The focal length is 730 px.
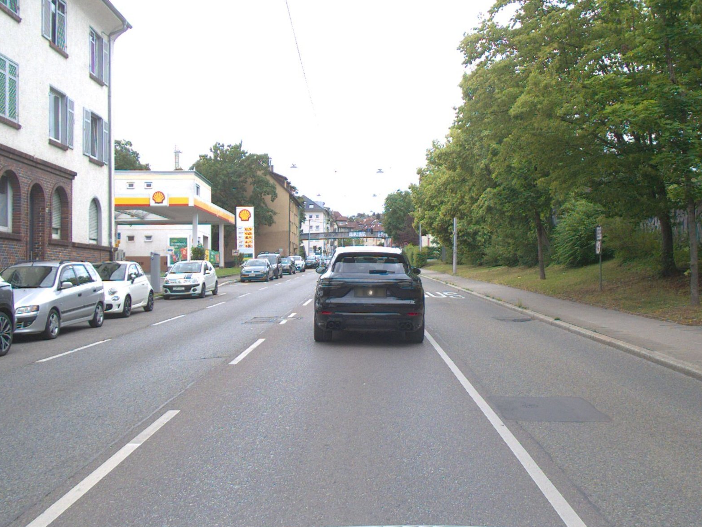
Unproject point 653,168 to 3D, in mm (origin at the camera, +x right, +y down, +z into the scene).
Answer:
(7905, -2352, 18629)

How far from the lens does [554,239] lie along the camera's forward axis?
1449 inches

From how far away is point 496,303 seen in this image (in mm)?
23567

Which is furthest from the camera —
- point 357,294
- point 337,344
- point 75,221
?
point 75,221

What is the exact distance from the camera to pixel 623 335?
42.6ft

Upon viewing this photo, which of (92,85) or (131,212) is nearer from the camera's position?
(92,85)

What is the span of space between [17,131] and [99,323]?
8353mm

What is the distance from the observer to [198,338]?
45.3 ft

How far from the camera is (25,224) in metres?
22.5

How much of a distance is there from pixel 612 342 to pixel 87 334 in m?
10.6

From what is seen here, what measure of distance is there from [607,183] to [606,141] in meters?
2.11

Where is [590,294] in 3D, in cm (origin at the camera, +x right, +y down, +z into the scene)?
(745, 91, 2225)

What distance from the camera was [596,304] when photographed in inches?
788

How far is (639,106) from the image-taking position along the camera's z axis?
1601cm

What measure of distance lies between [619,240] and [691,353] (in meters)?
18.8

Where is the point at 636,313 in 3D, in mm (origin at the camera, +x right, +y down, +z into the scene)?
(6725, 1132, 16815)

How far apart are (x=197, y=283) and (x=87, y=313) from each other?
492 inches

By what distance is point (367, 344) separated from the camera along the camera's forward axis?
12611 mm

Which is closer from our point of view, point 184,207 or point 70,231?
point 70,231

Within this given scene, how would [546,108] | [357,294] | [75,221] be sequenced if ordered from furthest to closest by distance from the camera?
[75,221] > [546,108] > [357,294]

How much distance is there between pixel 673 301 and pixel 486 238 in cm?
3677

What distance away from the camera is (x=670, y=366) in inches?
400

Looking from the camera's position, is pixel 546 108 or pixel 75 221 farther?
pixel 75 221
